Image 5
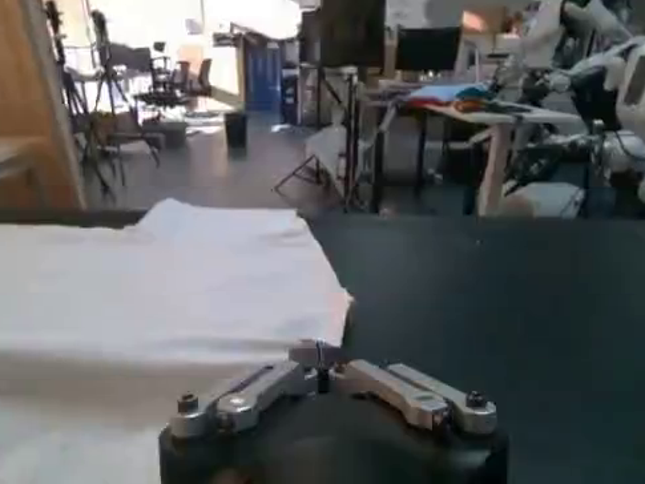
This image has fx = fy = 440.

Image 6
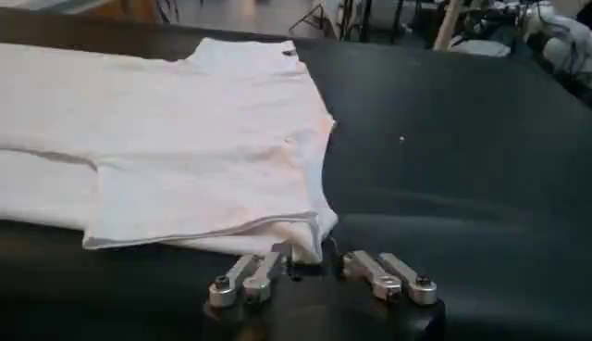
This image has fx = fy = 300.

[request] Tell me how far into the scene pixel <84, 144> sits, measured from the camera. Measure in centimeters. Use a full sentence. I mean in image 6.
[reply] The distance from the camera to pixel <84, 144> comes out to 32.8 centimeters.
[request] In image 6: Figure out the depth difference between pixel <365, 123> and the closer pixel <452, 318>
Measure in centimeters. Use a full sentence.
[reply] With pixel <452, 318> set to zero depth, pixel <365, 123> sits at 19.2 centimeters.
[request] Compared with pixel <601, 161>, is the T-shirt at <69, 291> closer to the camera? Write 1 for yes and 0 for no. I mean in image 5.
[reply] 1
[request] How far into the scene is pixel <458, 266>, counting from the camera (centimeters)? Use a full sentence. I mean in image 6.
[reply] The camera is separated from pixel <458, 266> by 24.1 centimeters.
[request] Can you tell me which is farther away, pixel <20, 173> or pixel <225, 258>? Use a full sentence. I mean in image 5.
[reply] Of pixel <20, 173> and pixel <225, 258>, the more distant from the viewpoint is pixel <20, 173>.
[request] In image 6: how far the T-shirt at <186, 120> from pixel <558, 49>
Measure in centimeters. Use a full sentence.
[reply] The straight-line distance between the T-shirt at <186, 120> and pixel <558, 49> is 175.8 centimeters.
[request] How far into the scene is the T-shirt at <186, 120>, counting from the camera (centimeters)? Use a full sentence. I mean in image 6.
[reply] The distance from the camera to the T-shirt at <186, 120> is 37.7 centimeters.
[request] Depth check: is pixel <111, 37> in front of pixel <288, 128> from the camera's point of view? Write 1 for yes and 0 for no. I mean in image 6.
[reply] 0
